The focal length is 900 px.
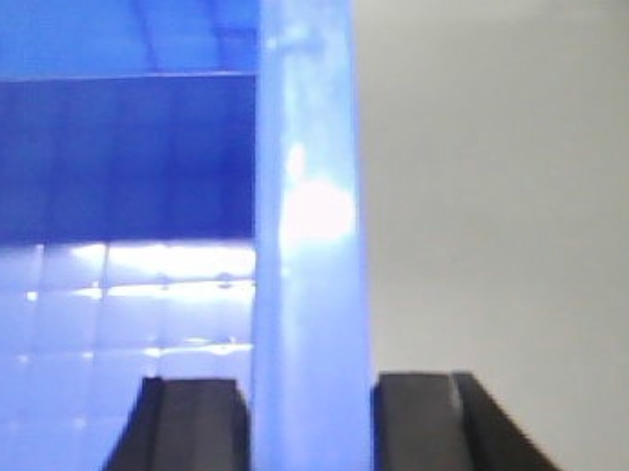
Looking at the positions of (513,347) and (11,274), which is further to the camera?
(513,347)

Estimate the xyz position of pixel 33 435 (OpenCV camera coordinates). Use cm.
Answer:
(-9.1, 6.5, 29.2)

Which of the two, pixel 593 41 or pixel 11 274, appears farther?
pixel 593 41

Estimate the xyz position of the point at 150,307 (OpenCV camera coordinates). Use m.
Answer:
(-0.057, 0.025, 0.310)

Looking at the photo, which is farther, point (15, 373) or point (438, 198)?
point (438, 198)

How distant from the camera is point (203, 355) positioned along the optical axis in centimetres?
30.4

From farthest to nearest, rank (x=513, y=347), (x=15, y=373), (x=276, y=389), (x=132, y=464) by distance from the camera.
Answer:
1. (x=513, y=347)
2. (x=15, y=373)
3. (x=276, y=389)
4. (x=132, y=464)

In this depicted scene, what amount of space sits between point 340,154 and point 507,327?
0.963m

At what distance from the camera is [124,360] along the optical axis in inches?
11.81

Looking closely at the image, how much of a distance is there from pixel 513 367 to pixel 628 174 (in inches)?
10.54

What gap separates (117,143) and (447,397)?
22.8 centimetres

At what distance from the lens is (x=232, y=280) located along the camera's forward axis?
1.043 ft

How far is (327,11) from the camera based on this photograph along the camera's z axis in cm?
14.6

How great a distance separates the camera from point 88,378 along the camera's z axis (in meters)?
0.300

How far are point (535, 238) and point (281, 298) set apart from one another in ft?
3.280

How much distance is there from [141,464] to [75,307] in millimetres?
214

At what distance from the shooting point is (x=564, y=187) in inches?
42.43

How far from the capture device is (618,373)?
1.048 meters

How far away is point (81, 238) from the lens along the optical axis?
29.9 cm

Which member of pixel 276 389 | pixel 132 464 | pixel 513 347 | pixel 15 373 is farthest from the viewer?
pixel 513 347

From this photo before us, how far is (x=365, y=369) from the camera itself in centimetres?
11.1

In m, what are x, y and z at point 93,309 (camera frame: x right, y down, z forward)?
(-0.074, 0.025, 0.300)

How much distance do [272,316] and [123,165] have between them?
8.42 inches
